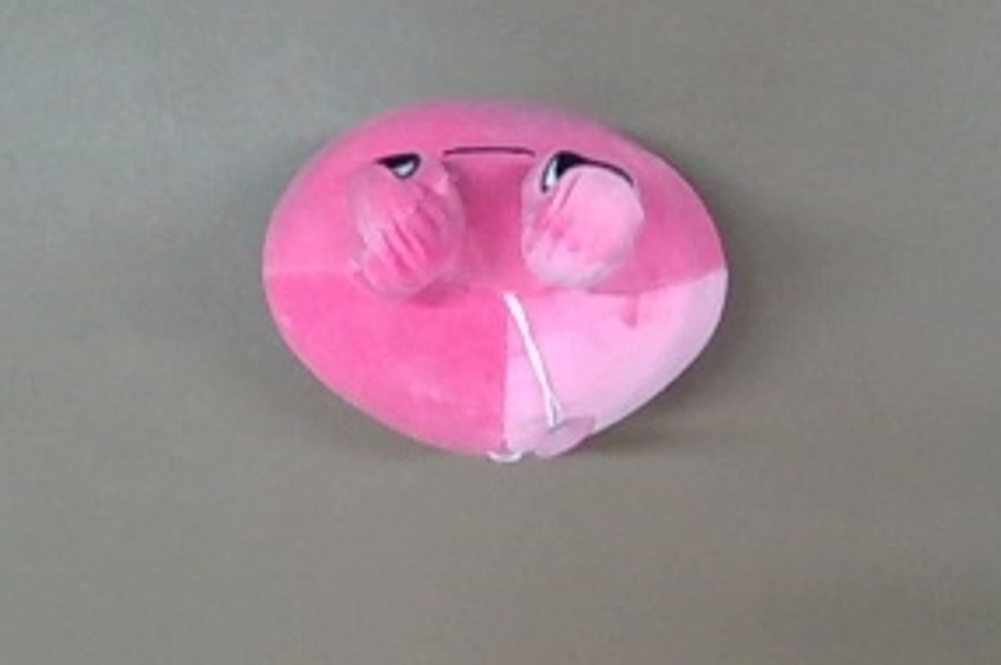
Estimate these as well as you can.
> the pink toy @ (491,274), width
Answer in cm. No need to be exact.
roughly 17 centimetres
> Where along the depth axis is the pink toy @ (491,274), counting from the camera in cm? No need to be exact.
roughly 50 centimetres
